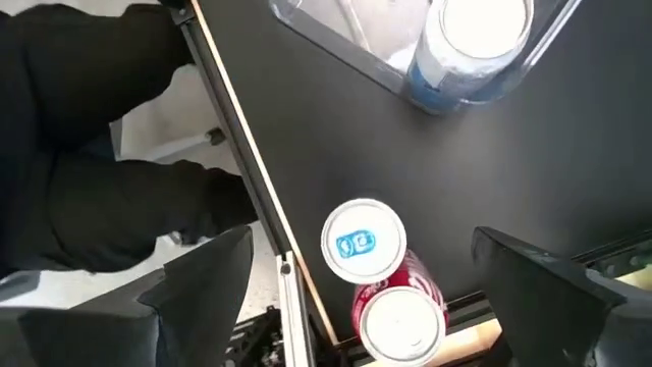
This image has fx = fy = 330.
For the fingers to point right at the red can @ (400, 316), the wrist-cam view says move down.
In the camera picture, the vertical way to aim at the blue-topped can @ (363, 243) is down.
Horizontally, the red can @ (400, 316) is offset from the gripper to the right.
Along where the gripper points, the separation between its tips and the blue-topped can @ (363, 243) is 8 cm.
